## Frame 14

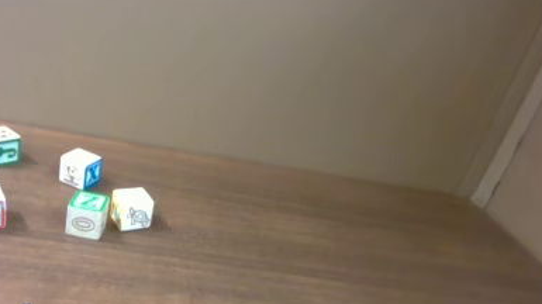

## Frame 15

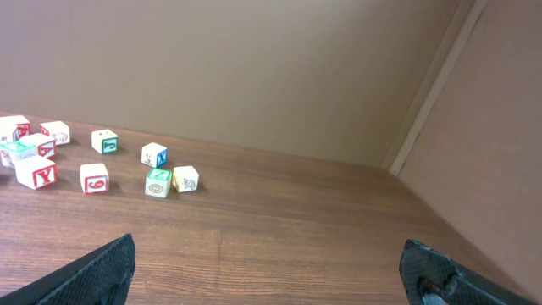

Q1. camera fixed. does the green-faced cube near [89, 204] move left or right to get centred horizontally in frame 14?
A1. Right

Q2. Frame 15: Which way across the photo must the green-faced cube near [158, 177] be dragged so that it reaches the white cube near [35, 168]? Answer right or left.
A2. Left

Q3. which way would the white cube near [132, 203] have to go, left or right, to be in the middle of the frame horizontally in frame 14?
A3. Right

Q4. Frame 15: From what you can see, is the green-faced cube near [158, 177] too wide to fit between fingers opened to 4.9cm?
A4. No

